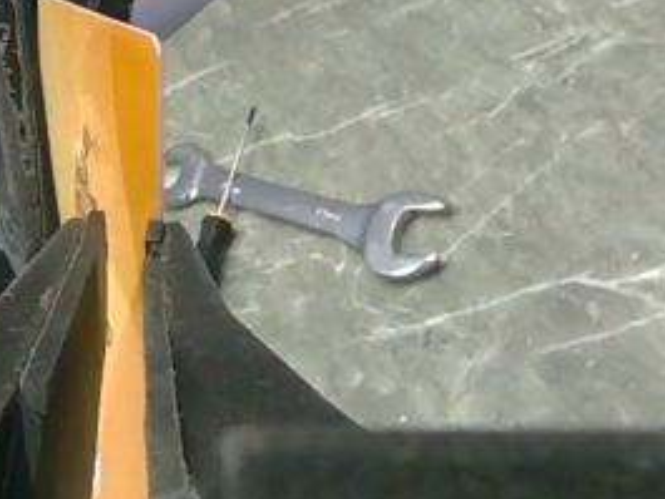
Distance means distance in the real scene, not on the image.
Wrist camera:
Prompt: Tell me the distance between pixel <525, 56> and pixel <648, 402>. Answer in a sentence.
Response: The direct distance between pixel <525, 56> and pixel <648, 402> works out to 0.194 m.

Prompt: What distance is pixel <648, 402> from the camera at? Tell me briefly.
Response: The distance from the camera to pixel <648, 402> is 0.465 m.

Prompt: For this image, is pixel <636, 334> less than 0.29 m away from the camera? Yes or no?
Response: no

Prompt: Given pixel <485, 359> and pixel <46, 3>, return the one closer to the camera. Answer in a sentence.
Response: Of pixel <485, 359> and pixel <46, 3>, the shallower in depth is pixel <46, 3>.

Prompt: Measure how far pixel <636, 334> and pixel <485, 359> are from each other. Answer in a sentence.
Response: Pixel <485, 359> lies at a distance from pixel <636, 334> of about 0.067 m.

